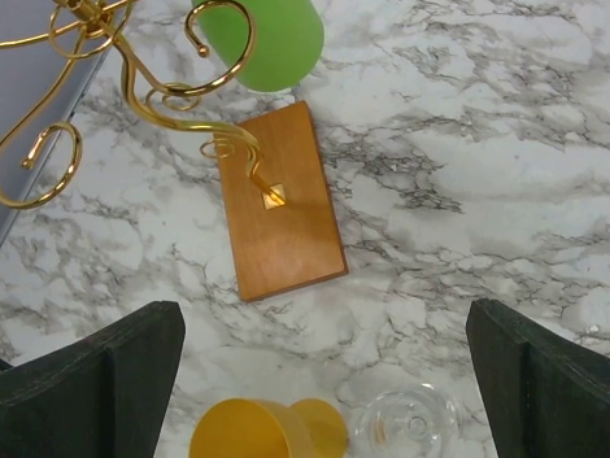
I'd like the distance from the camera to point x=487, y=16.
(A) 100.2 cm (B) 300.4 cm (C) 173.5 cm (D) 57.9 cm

(D) 57.9 cm

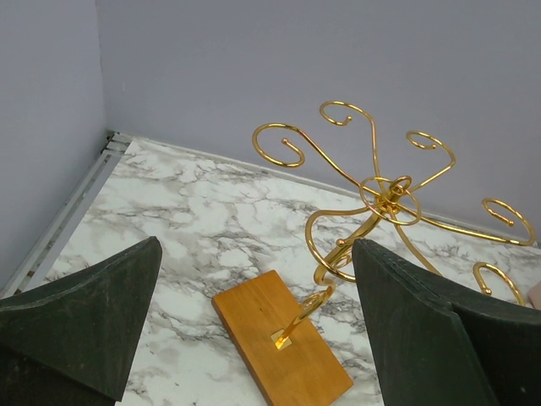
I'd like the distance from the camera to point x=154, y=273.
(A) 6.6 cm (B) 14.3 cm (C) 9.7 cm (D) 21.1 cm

(B) 14.3 cm

